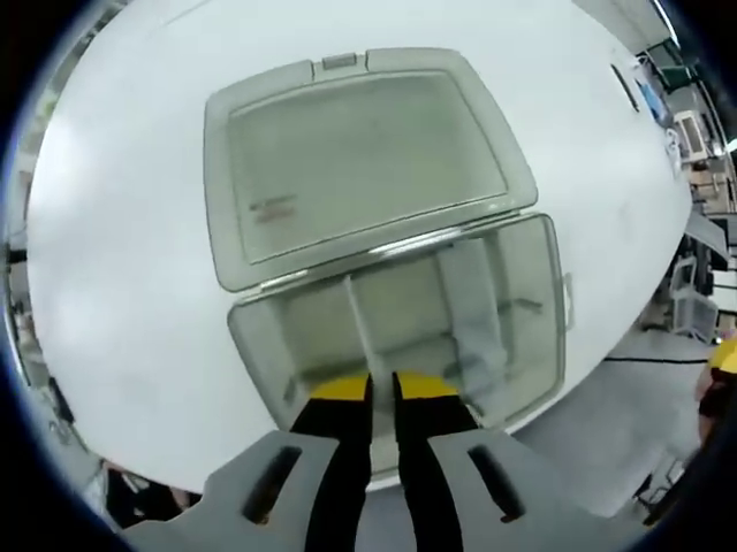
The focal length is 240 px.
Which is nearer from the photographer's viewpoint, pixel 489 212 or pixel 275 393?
pixel 275 393

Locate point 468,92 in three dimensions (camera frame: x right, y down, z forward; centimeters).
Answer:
(5.7, -11.2, 11.9)

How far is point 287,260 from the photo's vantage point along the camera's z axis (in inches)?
4.14

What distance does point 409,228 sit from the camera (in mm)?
120

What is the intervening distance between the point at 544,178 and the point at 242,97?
0.721 ft

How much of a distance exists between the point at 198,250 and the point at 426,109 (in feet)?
0.543

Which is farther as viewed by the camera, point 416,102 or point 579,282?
point 579,282

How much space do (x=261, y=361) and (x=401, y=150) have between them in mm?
150

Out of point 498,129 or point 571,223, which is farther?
point 571,223

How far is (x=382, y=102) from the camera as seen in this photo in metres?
0.120

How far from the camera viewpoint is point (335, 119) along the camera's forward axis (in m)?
0.116

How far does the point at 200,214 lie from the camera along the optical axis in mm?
123

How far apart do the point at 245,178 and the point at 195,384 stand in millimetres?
149

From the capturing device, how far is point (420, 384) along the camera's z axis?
3.39 inches

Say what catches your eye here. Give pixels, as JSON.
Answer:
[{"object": "white table", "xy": [127, 288]}, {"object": "thin clear divider", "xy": [359, 334]}, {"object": "open clear box", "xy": [524, 311]}]

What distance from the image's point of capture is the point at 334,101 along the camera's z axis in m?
0.115

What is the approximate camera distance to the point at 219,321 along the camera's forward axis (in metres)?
0.129

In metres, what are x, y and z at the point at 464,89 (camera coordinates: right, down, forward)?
(0.055, -0.115, 0.119)
